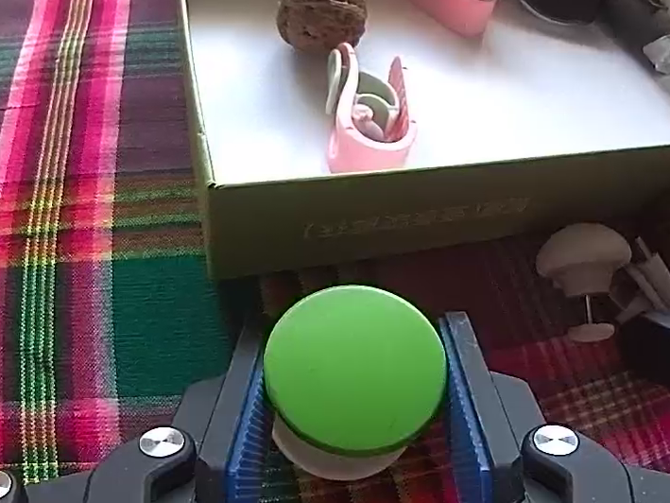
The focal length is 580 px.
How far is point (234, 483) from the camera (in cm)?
7.2
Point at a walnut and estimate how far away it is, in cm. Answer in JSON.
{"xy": [319, 9], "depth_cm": 17.2}
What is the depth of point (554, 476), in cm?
7.1
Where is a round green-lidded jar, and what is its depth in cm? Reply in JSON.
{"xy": [356, 372], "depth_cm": 9.8}
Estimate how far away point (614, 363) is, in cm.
14.2
